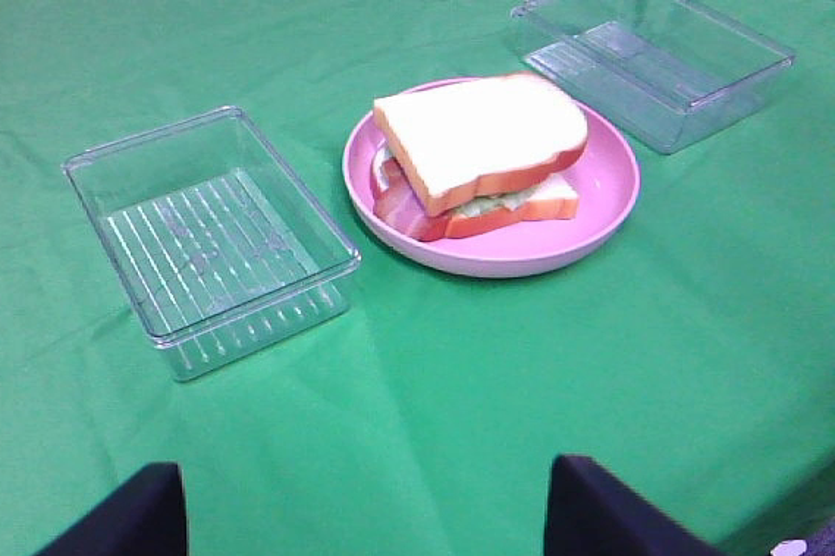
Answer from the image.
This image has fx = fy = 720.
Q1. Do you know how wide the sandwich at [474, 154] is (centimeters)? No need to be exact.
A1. 15 cm

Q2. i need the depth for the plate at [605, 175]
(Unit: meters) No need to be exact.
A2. 0.54 m

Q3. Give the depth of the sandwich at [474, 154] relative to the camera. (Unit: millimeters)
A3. 491 mm

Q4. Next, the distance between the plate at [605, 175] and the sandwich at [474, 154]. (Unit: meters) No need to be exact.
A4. 0.11 m

